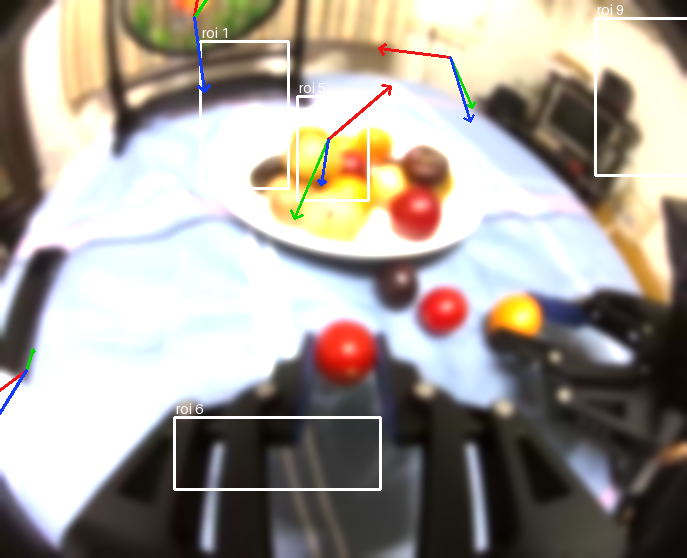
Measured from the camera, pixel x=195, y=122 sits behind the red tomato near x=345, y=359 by 22.7 cm.
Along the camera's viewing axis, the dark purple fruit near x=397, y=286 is 16.2 cm out.
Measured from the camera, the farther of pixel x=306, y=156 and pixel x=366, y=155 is pixel x=366, y=155.
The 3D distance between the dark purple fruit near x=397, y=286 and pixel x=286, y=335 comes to 7.5 cm.
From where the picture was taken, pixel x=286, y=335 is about 15.4 cm away.
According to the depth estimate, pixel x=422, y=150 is 19.0 cm from the camera.
